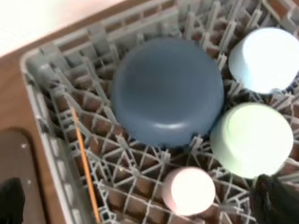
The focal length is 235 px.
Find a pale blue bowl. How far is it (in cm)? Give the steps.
Position in the image: (266, 58)
Opposite edges: (244, 37), (290, 83)
Apparent size = sqrt((290 - 244)^2 + (83 - 37)^2) = 65 px
Real size: about 11.0 cm
Depth = focal length * real size / apparent size = 235 * 11.0 / 65 = 39.8 cm
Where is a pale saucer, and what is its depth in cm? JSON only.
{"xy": [251, 138], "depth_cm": 33.2}
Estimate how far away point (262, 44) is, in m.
0.389
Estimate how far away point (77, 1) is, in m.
0.516
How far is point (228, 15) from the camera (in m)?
0.505
